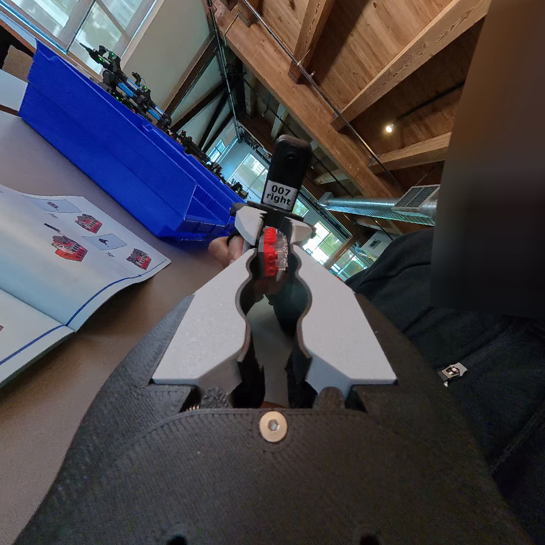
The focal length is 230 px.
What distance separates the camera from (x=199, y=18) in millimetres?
3914

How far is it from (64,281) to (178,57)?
5.828 m

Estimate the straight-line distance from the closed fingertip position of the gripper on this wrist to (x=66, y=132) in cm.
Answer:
38.6

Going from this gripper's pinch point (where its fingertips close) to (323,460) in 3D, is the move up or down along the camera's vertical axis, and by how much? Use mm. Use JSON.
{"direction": "down", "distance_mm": 53}

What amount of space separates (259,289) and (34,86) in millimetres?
422

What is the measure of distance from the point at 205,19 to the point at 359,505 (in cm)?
619.4

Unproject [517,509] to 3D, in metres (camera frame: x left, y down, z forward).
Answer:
(-0.154, 0.149, 0.144)

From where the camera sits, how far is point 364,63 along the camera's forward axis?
3307mm

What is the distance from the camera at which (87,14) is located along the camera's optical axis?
2598mm

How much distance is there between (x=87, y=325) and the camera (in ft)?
0.519

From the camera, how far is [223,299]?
0.299ft

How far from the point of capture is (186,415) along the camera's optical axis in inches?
2.05

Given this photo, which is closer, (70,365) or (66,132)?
(70,365)

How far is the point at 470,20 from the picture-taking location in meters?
1.835

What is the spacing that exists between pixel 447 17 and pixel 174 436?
3259 millimetres

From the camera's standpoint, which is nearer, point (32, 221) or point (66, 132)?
point (32, 221)

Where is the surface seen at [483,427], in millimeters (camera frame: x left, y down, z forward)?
(-161, 118, 174)

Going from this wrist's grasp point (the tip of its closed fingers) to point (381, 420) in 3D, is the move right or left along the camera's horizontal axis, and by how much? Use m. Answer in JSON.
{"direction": "right", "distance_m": 0.026}

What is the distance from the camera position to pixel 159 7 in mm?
3149

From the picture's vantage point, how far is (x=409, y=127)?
3.650 metres

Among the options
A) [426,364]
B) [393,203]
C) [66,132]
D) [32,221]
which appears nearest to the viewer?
[426,364]

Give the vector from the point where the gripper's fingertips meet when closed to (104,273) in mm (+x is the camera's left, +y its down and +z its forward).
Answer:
(126, 17, 19)

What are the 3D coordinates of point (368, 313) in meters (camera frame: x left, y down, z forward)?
(-0.036, 0.015, 0.085)

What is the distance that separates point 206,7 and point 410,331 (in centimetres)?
597.1

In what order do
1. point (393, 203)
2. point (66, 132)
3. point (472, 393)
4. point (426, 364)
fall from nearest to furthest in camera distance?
point (426, 364) < point (472, 393) < point (66, 132) < point (393, 203)
